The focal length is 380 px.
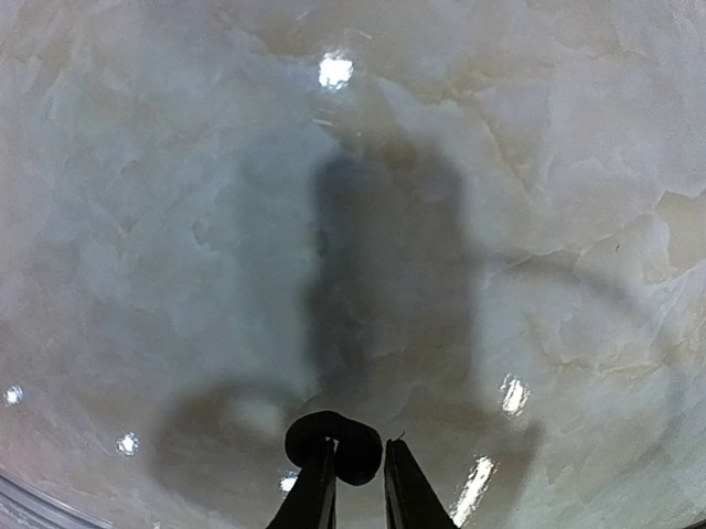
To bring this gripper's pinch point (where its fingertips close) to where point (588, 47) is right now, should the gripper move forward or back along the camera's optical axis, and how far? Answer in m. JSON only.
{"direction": "back", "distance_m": 0.017}

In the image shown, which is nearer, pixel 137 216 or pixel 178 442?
pixel 137 216

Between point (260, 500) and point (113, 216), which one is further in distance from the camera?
point (260, 500)

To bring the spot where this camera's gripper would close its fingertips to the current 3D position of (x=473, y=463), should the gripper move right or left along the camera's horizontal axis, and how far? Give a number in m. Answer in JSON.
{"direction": "right", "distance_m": 0.041}

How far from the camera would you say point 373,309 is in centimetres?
9.8

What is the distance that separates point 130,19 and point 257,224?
7.0cm

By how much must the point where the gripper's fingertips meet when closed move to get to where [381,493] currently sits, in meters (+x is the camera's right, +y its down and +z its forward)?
(0.009, 0.032, 0.027)

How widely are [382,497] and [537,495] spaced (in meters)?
0.07

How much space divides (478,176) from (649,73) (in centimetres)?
6.6

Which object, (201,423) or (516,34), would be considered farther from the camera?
(201,423)

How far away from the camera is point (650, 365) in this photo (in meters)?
0.10

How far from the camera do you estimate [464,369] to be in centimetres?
10.3

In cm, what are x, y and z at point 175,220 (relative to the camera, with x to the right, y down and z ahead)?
(-4.7, -1.1, 9.2)

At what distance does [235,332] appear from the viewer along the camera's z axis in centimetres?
10.1

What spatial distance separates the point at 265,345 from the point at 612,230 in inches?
4.13

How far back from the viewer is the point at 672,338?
0.10 metres

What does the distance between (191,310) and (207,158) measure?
4.2cm

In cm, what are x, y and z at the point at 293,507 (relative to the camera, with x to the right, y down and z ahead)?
(-1.2, 4.7, 6.2)

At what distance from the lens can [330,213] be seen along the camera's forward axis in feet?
0.30

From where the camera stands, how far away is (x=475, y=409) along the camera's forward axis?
0.353 feet

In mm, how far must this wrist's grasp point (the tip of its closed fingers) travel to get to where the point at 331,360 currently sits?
28

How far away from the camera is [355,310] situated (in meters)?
0.10

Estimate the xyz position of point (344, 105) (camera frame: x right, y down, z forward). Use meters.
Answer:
(-0.002, -0.037, 0.083)

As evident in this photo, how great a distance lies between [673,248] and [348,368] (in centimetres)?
11.1

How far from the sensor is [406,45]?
79 millimetres
